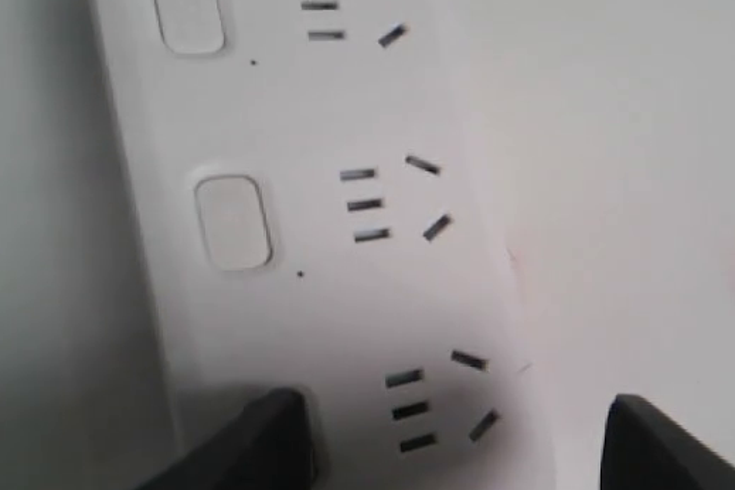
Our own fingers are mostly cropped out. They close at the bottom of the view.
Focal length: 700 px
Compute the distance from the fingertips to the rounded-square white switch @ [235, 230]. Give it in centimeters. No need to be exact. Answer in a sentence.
I estimate 6 centimeters.
